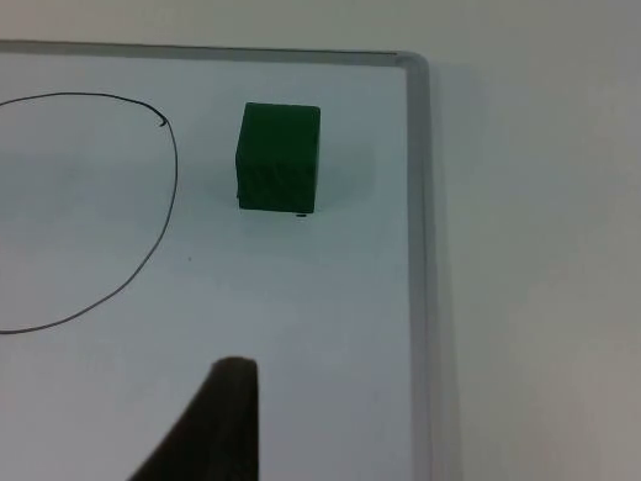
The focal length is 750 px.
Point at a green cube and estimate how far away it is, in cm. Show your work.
Location: (277, 156)
Opposite edges: (274, 211), (280, 105)
Size in the image = sqrt((280 - 274)^2 + (211 - 105)^2) = 106 px
True size ≈ 6.8 cm
Depth = focal length * true size / size in the image = 750 * 6.8 / 106 = 48.1 cm
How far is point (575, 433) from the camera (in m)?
0.386
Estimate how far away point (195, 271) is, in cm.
45.7
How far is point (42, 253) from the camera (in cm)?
47.0
